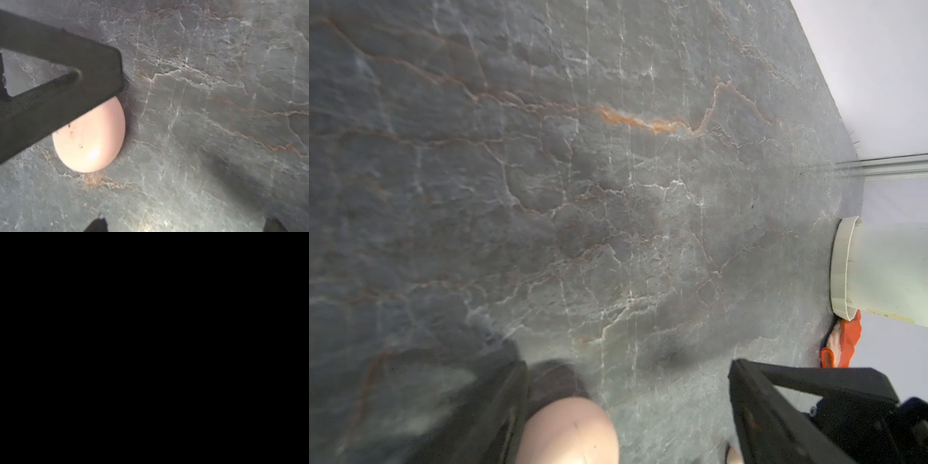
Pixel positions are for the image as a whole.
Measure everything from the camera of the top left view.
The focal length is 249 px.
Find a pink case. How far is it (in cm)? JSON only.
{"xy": [94, 142], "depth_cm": 13.8}
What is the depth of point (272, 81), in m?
0.121
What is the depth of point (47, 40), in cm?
7.9
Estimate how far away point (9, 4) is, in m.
0.221
